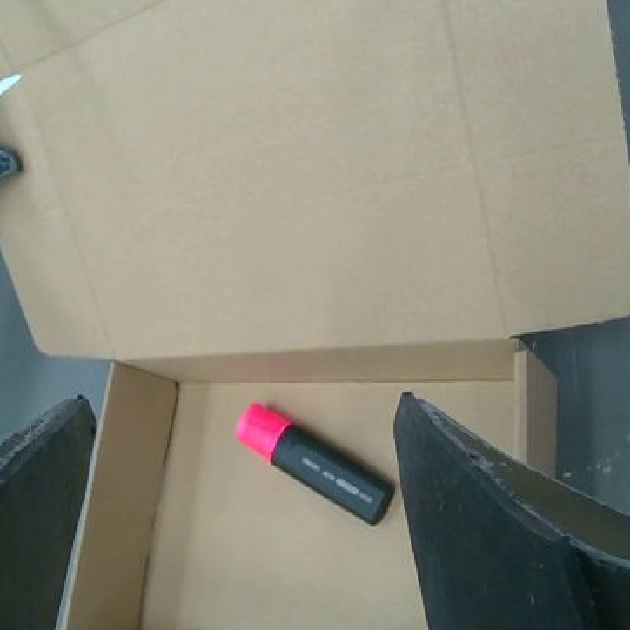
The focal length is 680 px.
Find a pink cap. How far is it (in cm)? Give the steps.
Position in the image: (258, 430)
Edges: (251, 447), (271, 411)
Apparent size = sqrt((271 - 251)^2 + (447 - 411)^2) = 41 px
Physical size ≈ 2.5 cm
Depth = focal length * physical size / apparent size = 680 * 2.5 / 41 = 41.5 cm
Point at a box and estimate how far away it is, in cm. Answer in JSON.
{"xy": [317, 129], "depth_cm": 30.3}
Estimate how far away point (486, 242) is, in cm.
27.8
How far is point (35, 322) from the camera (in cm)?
45.1
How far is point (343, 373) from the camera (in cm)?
38.3
